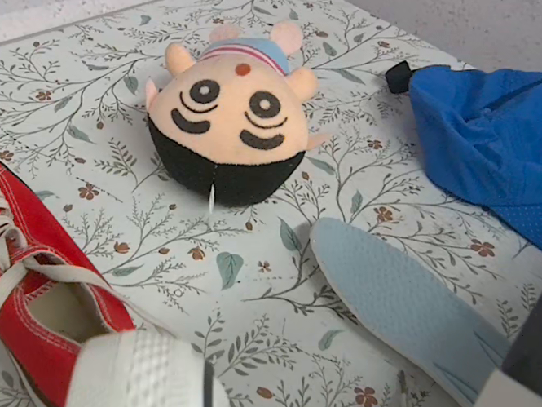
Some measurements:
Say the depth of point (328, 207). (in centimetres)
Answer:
48.0 cm
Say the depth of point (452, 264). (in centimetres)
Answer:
47.1 cm
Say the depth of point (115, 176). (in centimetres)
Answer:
44.1 cm
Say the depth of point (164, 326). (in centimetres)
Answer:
34.7 cm
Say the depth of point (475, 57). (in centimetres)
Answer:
78.6 cm
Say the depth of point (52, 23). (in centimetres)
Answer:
60.9 cm
